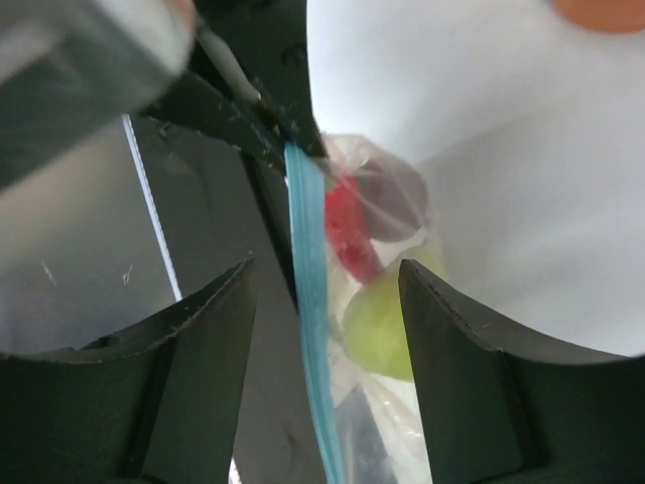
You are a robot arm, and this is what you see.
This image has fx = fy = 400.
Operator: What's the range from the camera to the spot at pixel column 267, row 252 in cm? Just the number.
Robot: 35.9
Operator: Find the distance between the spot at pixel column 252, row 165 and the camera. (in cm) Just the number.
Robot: 37.4
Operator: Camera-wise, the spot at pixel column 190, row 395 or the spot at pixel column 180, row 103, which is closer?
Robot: spot at pixel column 190, row 395
